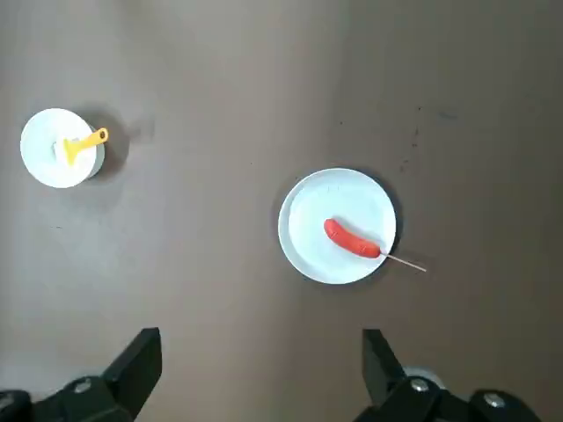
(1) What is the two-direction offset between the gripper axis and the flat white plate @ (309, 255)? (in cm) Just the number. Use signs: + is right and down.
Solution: +5.0, +6.1
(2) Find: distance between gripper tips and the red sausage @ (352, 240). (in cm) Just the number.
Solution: 38.7
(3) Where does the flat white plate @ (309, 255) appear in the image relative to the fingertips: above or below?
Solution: above
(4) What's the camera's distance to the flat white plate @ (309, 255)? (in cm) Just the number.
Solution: 55.3
